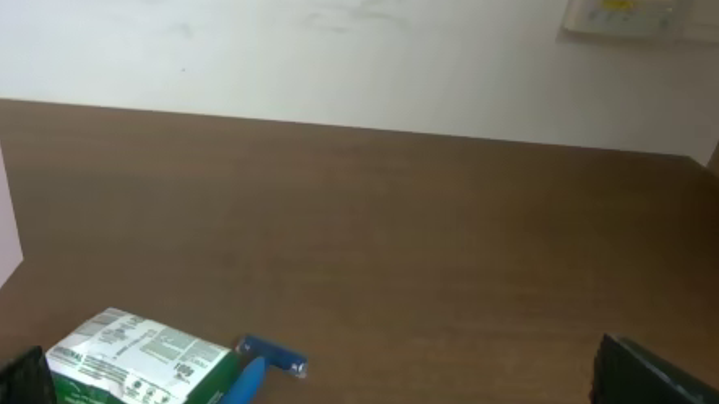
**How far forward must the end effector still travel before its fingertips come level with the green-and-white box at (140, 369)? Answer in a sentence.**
The green-and-white box at (140, 369) is 11.9cm ahead.

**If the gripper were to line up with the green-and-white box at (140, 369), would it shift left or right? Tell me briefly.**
My answer: left.

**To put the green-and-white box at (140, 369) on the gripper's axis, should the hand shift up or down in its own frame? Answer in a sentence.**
It's down.

